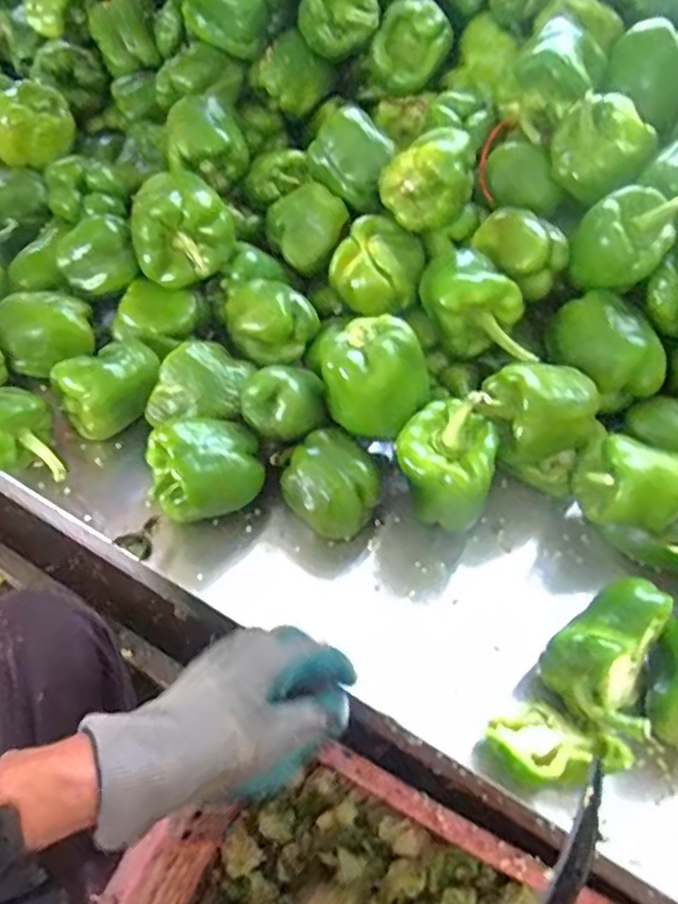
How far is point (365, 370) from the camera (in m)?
0.497
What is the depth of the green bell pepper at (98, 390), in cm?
57.7
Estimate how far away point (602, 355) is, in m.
0.532
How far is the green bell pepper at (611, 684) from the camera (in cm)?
46.9
